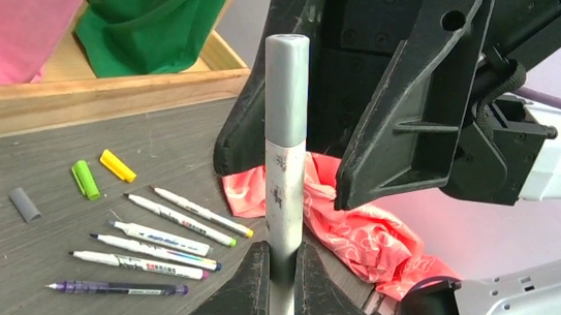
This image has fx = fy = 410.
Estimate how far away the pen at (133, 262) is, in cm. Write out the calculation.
True size ≈ 13.4 cm
Edge pixels: (69, 252), (208, 275)
Size in pixels = √((208 - 69)² + (275 - 252)²) = 141 px
Distance from the camera = focal length · true size / size in pixels = 410 · 13.4 / 141 = 39.0 cm
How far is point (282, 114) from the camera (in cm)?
11.4
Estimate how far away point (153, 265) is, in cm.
38.1
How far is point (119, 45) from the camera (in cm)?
52.3
